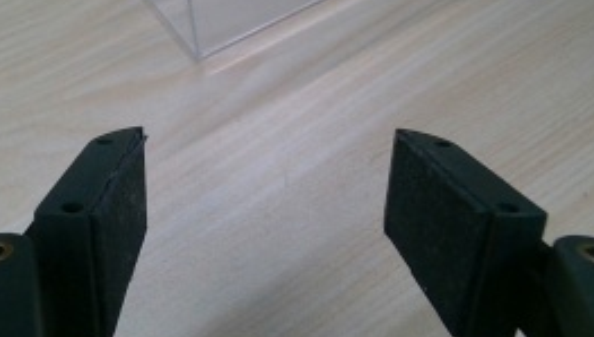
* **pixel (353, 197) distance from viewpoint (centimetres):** 15.9
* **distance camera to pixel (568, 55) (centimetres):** 19.6
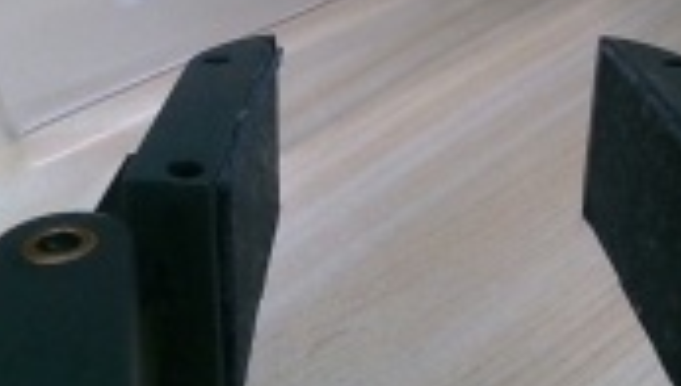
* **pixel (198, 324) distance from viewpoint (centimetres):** 8.5
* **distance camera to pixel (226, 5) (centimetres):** 18.1
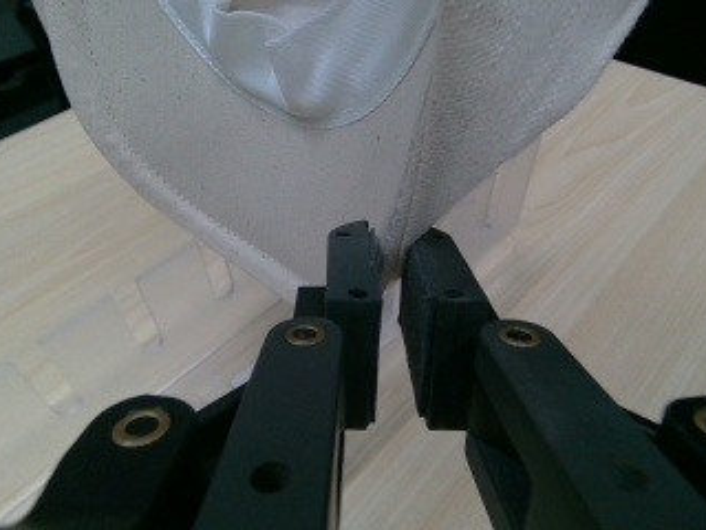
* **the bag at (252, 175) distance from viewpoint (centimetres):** 16.7
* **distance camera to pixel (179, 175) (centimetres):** 16.2
